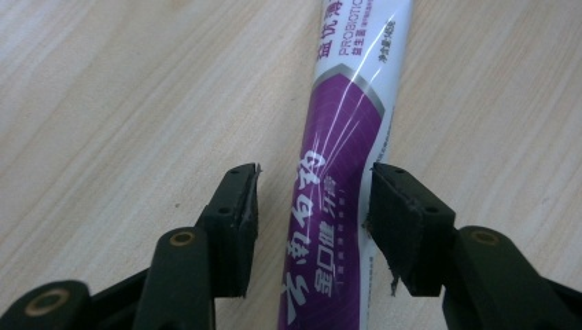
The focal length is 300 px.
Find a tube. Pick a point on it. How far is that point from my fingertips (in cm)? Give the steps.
Where the fingertips would meet: pixel (316, 184), depth ≈ 11.4 cm
Tube: pixel (343, 103), depth ≈ 10.2 cm
Forward = object depth - fingertip depth = 10.2 - 11.4 = -1.2 cm
Right of the fingertips ≈ 0.8 cm
Down from the fingertips ≈ -2.8 cm
Distance = sqrt(forward^2 + right^2 + down^2) = sqrt((-1.2)^2 + 0.8^2 + (-2.8)^2) = 3.1 cm
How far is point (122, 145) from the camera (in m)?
0.124
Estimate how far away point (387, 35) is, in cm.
10.6
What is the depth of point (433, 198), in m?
0.073
